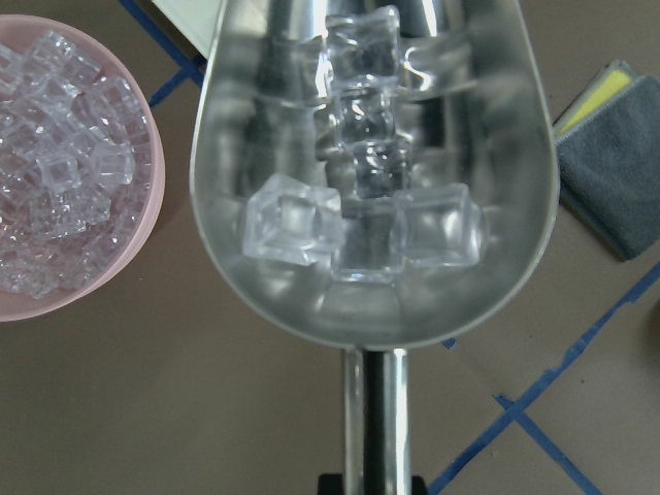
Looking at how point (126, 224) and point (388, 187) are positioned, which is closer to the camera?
point (388, 187)

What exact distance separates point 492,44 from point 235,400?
0.327m

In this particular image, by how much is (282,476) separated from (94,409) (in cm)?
16.2

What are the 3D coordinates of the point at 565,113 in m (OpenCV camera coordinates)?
(0.196, -0.111, 0.399)

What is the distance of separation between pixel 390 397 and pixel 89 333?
1.149 feet

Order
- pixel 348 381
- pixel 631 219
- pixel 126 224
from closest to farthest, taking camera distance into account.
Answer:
1. pixel 348 381
2. pixel 126 224
3. pixel 631 219

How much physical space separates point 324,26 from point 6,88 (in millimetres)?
303

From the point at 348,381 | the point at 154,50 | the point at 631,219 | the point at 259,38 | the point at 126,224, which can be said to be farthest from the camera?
the point at 154,50

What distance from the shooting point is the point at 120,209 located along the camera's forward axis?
1.147 feet

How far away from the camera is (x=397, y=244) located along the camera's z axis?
130 millimetres

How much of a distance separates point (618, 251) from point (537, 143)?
1.038 feet

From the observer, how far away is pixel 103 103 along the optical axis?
0.339 m

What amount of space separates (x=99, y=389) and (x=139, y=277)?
0.096m

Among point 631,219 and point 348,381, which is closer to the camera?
point 348,381

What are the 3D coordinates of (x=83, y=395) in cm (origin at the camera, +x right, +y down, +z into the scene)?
(-20.2, 12.2, 38.7)

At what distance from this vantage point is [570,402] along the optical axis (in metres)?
0.387

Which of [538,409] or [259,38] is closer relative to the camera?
[259,38]

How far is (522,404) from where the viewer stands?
0.387m

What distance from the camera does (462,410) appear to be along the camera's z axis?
0.387 metres

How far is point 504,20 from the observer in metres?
0.171

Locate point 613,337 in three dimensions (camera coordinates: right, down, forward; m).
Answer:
(0.231, 0.075, 0.391)

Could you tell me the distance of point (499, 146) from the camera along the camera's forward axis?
0.466ft

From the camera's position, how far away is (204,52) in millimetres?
394
